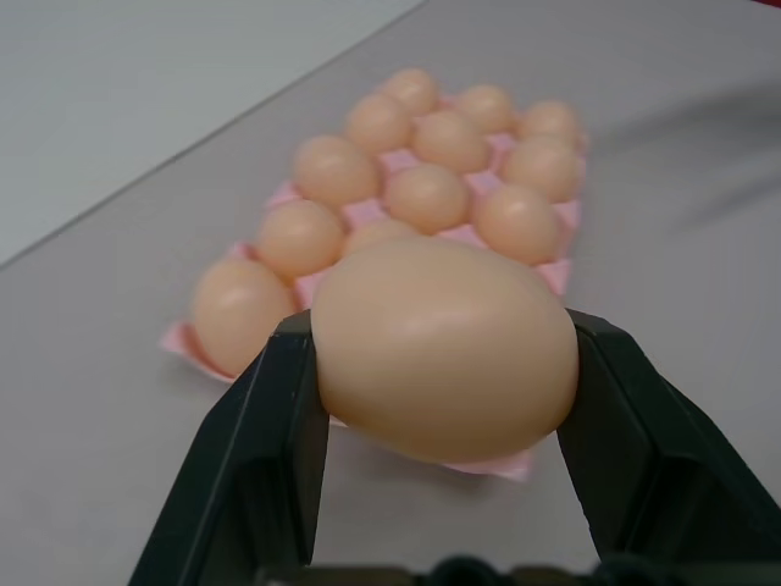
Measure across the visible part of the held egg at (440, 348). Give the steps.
True size ≈ 4.3 cm
Edge pixels: (316, 348), (577, 348)
Size in pixels = 577 - 316 = 261 px
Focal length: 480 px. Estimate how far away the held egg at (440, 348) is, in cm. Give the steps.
Depth = focal length · true size / size in pixels = 480 · 4.3 / 261 = 7.9 cm
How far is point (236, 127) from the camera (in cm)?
30.6
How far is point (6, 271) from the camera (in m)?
0.220
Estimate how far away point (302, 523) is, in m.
0.066
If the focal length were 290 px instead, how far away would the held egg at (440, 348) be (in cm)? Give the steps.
Depth = focal length · true size / size in pixels = 290 · 4.3 / 261 = 4.8 cm
